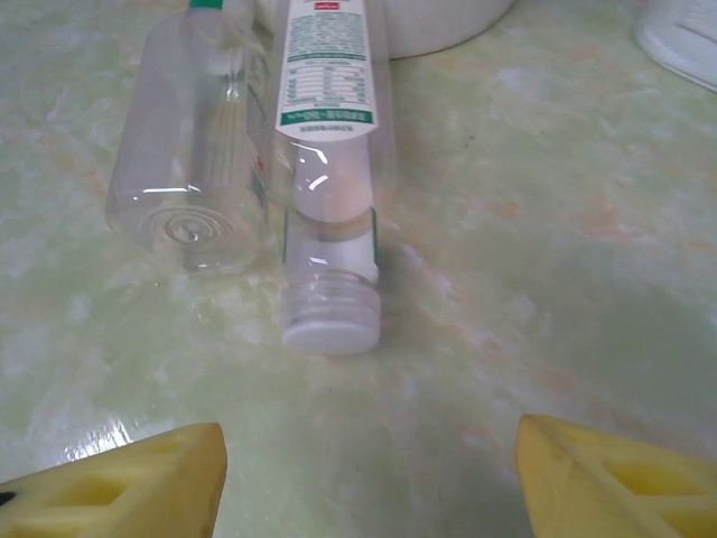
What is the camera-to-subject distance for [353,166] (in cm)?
18.8

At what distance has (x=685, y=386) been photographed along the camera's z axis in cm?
18.6

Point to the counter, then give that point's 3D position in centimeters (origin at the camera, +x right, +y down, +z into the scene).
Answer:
(538, 224), at (9.2, -2.4, 22.8)

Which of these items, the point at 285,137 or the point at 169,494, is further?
the point at 285,137

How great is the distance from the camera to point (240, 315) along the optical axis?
21.2cm

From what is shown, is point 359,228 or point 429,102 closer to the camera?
point 359,228

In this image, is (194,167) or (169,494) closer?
(169,494)

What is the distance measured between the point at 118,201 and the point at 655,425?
24.0 centimetres

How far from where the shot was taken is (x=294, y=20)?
21.5 cm

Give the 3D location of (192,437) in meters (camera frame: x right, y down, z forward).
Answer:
(-0.032, 0.032, 0.081)

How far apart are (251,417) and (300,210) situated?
0.305ft

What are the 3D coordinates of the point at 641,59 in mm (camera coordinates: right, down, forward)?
(184, -138, 283)

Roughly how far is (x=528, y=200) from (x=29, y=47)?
371mm

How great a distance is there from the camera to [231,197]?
18.4 centimetres

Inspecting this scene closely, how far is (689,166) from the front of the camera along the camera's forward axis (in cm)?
24.1

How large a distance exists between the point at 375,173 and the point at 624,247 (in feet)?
0.435

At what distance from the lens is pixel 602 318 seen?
202 millimetres

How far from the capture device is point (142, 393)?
0.643ft
